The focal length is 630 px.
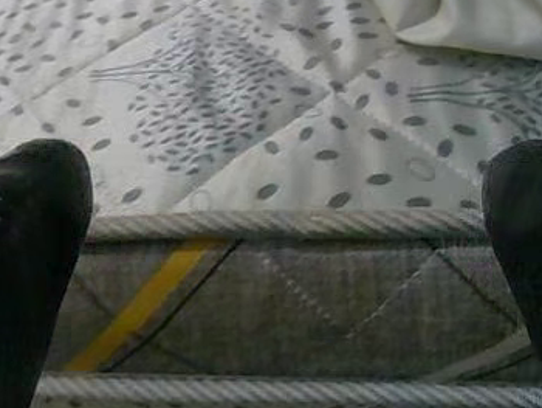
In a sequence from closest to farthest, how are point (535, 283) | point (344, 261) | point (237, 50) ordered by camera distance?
point (535, 283)
point (344, 261)
point (237, 50)

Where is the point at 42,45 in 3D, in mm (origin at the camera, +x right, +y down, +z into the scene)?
(-114, -79, 305)

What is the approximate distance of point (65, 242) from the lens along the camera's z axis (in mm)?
93

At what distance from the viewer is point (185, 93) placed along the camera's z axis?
10.63 inches

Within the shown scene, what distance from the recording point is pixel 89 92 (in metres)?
0.279

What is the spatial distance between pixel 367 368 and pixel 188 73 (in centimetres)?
14.4

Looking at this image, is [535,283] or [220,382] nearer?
[535,283]

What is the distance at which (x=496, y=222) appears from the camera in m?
0.099

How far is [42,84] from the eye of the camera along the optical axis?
286 millimetres

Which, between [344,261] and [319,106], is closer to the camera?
[344,261]

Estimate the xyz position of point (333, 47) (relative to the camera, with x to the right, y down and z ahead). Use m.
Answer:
(0.028, -0.070, 0.278)

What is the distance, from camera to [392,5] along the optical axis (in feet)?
0.891

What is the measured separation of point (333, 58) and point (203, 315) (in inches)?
4.84

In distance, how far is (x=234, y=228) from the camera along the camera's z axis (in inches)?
8.86

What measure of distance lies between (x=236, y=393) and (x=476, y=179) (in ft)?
0.396

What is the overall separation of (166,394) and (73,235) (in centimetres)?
17.0

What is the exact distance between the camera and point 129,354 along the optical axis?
0.247 m

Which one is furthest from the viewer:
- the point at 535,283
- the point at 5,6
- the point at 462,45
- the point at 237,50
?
the point at 5,6

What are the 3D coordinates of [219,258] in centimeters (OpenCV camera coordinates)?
(-1.8, 1.9, 22.7)

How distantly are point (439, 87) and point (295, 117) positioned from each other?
0.060m

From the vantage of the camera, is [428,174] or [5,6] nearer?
[428,174]

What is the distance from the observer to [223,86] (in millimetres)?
270

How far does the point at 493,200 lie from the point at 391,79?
170 mm
